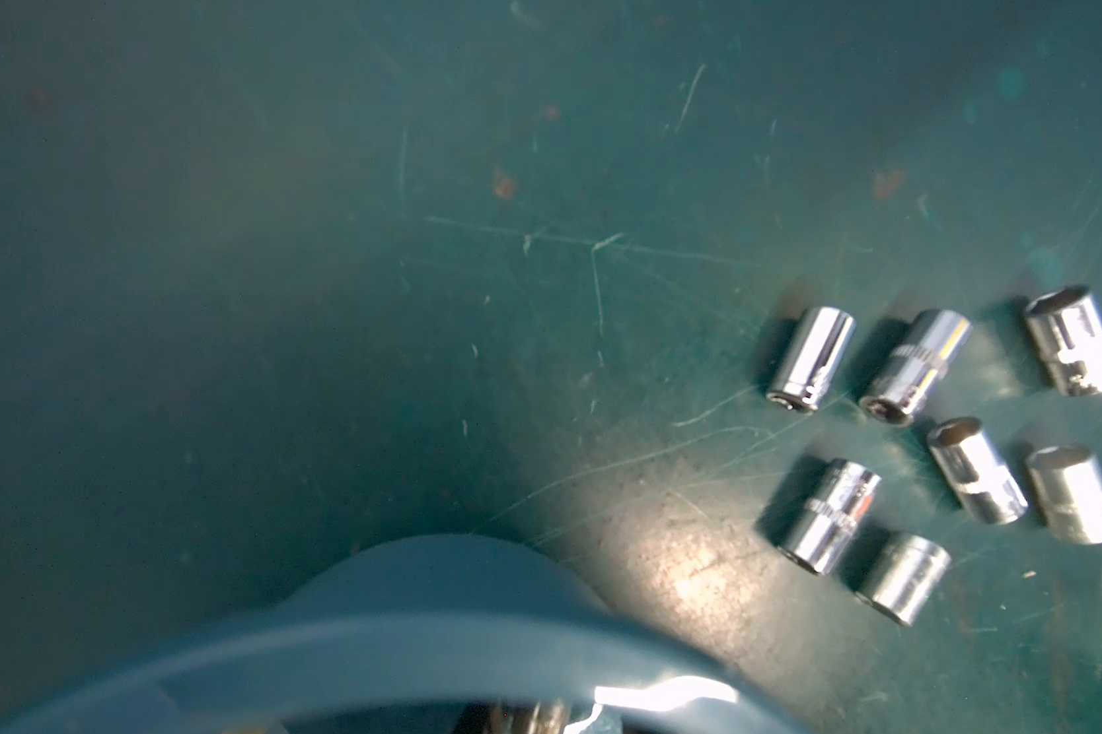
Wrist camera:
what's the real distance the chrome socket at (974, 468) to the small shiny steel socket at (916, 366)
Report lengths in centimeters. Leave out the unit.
2.9
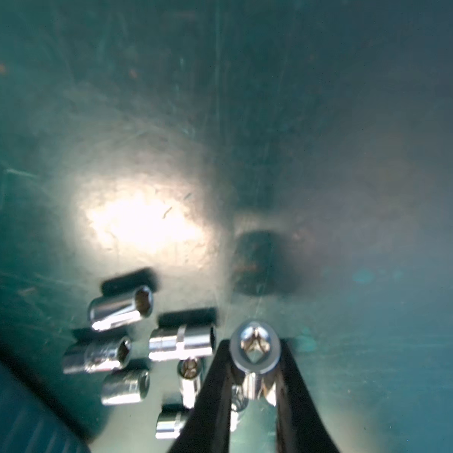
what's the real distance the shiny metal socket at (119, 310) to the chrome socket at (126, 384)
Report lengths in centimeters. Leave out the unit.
5.4
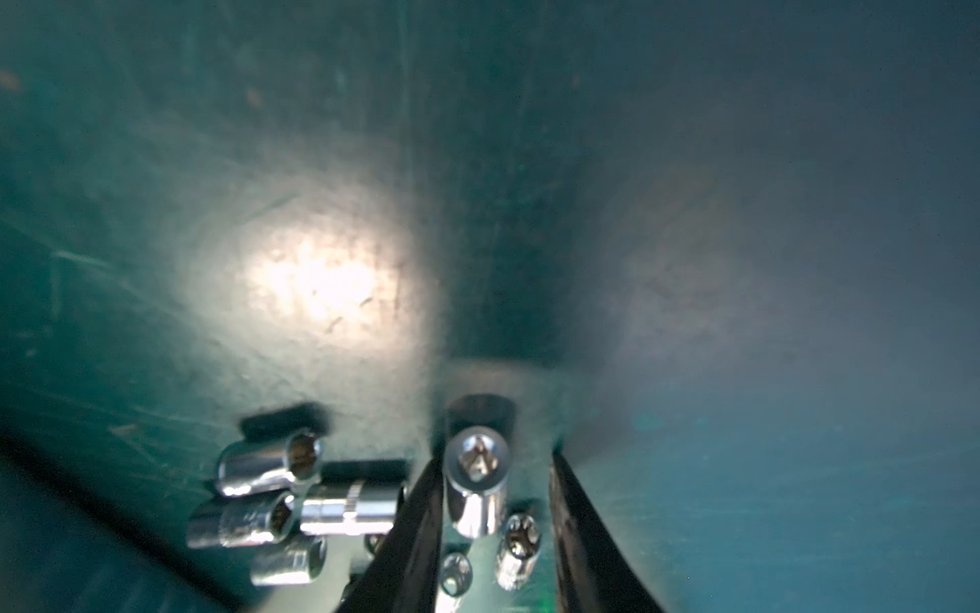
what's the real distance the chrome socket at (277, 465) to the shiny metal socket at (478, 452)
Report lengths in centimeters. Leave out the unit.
4.4
